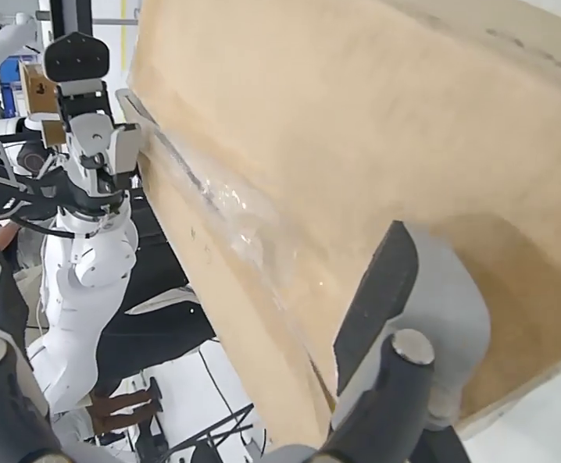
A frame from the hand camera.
> how far away is the box near (x=380, y=111) from the camera in this shot
1) 0.080 m
2) 0.126 m
3) 0.197 m
4) 0.308 m
2)
> how far away is pixel (x=482, y=184) from the camera in this shot
1) 0.111 m
2) 0.052 m
3) 0.509 m
4) 0.238 m
1)
> how far away is pixel (x=366, y=116) from the camera in this shot
1) 0.242 m
2) 0.070 m
3) 0.130 m
4) 0.452 m
3)
> how far away is pixel (x=416, y=75) from the camera in this shot
1) 0.063 m
2) 0.118 m
3) 0.222 m
2)
> how far away is pixel (x=287, y=106) from the camera in this shot
1) 0.715 m
2) 0.267 m
3) 0.437 m
4) 0.164 m
4)
> how far away is pixel (x=474, y=232) from the camera in this shot
1) 0.114 m
2) 0.217 m
3) 0.793 m
4) 0.415 m
1)
